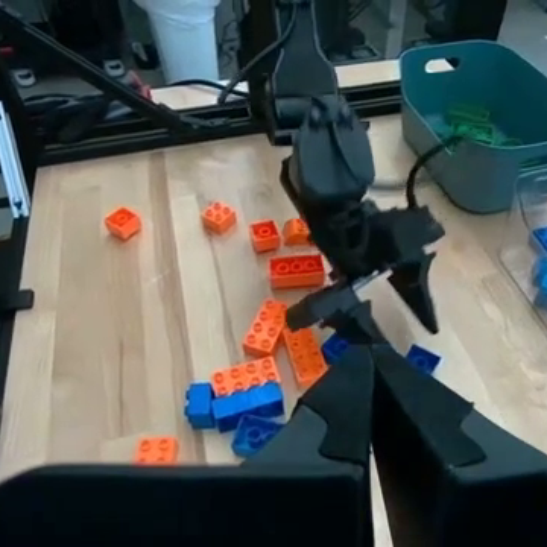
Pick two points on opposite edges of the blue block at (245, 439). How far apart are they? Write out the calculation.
Physical size ≈ 3.8 cm
Edges: (233, 451), (265, 420)
Apparent size = sqrt((265 - 233)^2 + (451 - 420)^2) = 45 px
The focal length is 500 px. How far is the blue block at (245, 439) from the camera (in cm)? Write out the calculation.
Depth = focal length * physical size / apparent size = 500 * 3.8 / 45 = 42.2 cm
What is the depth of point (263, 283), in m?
0.584
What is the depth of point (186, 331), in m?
0.537
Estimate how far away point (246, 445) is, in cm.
43.9
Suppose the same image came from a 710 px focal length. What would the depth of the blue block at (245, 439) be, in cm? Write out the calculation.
Depth = focal length * physical size / apparent size = 710 * 3.8 / 45 = 60.0 cm
